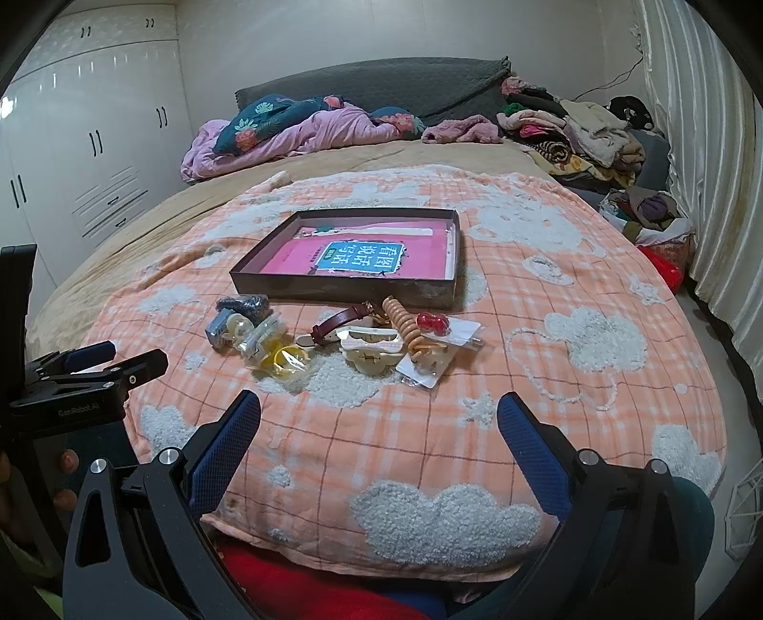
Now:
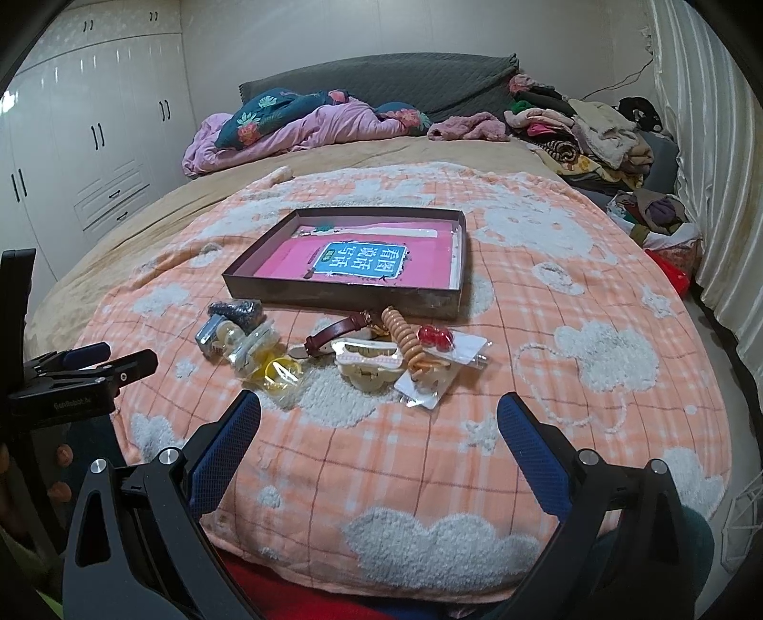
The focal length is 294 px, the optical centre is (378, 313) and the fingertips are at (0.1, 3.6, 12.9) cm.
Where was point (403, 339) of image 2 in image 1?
[402, 325]
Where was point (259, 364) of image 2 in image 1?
[268, 352]
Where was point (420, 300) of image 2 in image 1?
[417, 291]
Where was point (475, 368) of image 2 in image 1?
[470, 349]
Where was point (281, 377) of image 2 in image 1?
[289, 363]
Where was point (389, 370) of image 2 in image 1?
[391, 354]
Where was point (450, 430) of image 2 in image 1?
[449, 407]
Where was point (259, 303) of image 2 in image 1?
[265, 297]
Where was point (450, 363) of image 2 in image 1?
[447, 345]
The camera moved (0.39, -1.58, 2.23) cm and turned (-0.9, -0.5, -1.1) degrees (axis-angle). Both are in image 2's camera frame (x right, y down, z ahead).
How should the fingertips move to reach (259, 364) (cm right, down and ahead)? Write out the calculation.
Same point in image 1: (268, 352)
Lens distortion: too large to triangulate
Depth by eye ≈ 26.0 cm
Right of the camera ≈ -11.4 cm
Down from the camera ≈ 4.9 cm
From the fingertips = (right, down, depth) − fingertips = (-11.4, 4.9, 26.0) − (0.1, 3.6, 12.9) = (-11.5, 1.3, 13.1) cm
Between the fingers? no
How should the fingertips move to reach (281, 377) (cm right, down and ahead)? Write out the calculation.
Same point in image 1: (289, 363)
Lens distortion: small
Without the rotation = (289, 363) rotated by (0.9, 0.5, 1.1) degrees = (291, 356)
Shift in y = 356 − 377 = -21 px
Pixels from centre = 356 − 313 = 43 px
Depth = (focal length × move down − pixels from centre × move ahead) ÷ shift = (294 × (-1.58) − 43 × 2.23) ÷ (-21) = (-464.52 − 95.89) ÷ (-21) = -560.41 ÷ (-21) = 26.7 cm
Right of the camera ≈ -9.4 cm
Down from the camera ≈ 6.2 cm
From the fingertips = (right, down, depth) − fingertips = (-9.4, 6.2, 26.7) − (0.1, 3.6, 12.9) = (-9.5, 2.6, 13.8) cm
Between the fingers? no
